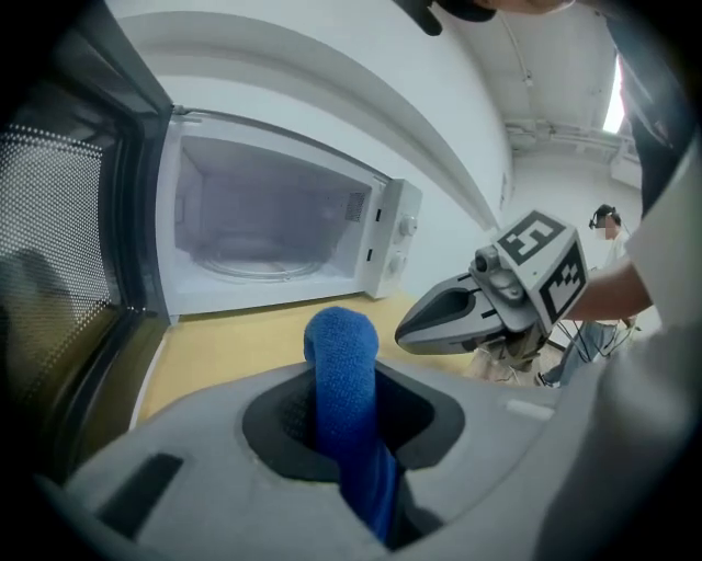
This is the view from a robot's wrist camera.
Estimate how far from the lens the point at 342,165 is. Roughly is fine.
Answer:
23 cm or so.
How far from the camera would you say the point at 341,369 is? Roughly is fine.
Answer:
It's roughly 7 cm from the lens.
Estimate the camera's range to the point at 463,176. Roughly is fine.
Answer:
Somewhere near 103 cm.
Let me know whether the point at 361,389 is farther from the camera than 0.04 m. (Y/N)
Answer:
Y
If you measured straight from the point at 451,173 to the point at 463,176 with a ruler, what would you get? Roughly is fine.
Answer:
Around 10 cm, point to point.
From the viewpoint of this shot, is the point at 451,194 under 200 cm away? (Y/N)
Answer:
Y
